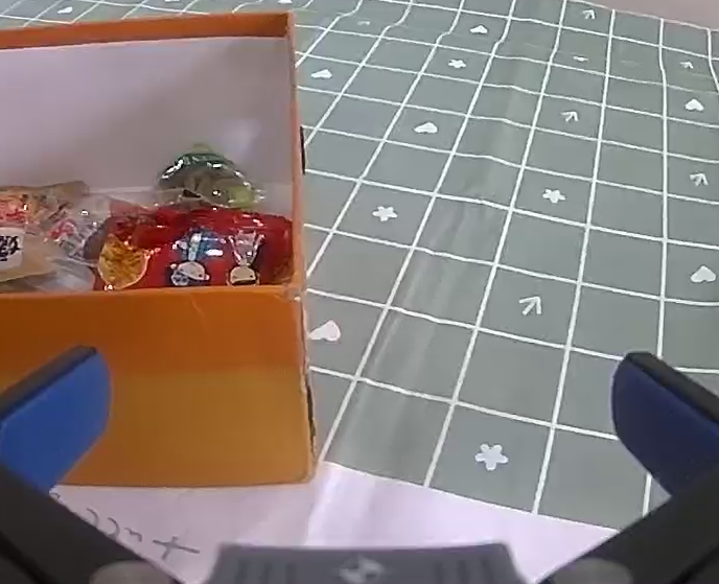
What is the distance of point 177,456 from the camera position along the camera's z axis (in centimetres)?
30.7

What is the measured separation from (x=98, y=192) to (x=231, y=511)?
0.783 ft

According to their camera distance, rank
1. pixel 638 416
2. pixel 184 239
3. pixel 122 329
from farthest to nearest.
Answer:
pixel 184 239 > pixel 122 329 > pixel 638 416

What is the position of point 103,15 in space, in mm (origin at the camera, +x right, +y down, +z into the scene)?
(-237, -248, 661)

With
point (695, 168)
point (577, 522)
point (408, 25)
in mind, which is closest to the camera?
point (577, 522)

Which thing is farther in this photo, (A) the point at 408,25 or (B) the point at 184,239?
(A) the point at 408,25

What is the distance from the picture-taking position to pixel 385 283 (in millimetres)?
420

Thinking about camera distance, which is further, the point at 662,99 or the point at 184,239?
the point at 662,99

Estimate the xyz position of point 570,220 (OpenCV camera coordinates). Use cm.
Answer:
(12.5, -4.1, 45.5)

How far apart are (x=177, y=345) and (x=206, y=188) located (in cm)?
15.9

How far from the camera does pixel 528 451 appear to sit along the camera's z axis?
341mm

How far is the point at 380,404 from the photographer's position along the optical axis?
1.185ft

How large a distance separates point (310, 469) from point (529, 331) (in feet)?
0.45

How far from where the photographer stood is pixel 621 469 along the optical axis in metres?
0.33

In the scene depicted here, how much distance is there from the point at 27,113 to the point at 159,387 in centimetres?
23.7

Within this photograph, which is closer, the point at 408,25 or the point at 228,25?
the point at 228,25

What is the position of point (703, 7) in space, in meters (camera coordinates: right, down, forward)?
(0.350, -0.276, 0.698)

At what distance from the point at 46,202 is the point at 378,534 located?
268 mm

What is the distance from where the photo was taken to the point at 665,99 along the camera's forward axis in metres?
0.56

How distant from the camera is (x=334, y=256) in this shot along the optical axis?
17.13 inches

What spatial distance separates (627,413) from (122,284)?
255 millimetres

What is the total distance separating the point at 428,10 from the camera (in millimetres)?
668

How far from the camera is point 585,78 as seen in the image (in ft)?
1.91
